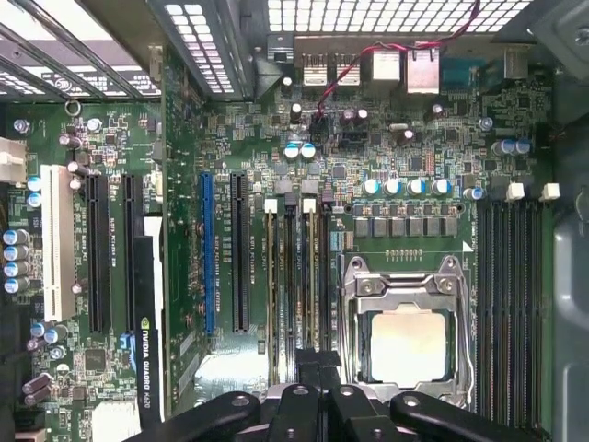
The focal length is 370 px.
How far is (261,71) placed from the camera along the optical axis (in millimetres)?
206

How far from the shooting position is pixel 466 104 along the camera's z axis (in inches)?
8.44

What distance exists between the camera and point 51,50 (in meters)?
0.15

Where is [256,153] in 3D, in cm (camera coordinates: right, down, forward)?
(-2.1, -4.2, 21.2)

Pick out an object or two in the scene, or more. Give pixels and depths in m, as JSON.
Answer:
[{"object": "green motherboard", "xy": [386, 148], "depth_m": 0.214}, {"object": "silver CPU socket", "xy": [404, 341], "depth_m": 0.208}]

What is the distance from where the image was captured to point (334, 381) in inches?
5.02

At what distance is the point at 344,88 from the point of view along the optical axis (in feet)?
0.66

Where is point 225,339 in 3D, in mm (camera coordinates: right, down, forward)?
(-39, 66, 213)

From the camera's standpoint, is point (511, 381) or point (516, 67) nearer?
point (516, 67)

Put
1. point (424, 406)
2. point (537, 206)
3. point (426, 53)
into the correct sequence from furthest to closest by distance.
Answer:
point (537, 206)
point (426, 53)
point (424, 406)

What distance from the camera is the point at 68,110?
0.682 feet

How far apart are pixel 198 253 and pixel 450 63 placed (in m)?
0.17

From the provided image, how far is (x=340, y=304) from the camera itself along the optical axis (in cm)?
21.3

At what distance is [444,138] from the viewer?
0.21 m

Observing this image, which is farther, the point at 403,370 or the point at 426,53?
the point at 403,370

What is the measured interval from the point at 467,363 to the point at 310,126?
0.17 meters

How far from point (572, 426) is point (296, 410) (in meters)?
0.20

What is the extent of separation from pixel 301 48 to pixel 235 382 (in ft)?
0.62
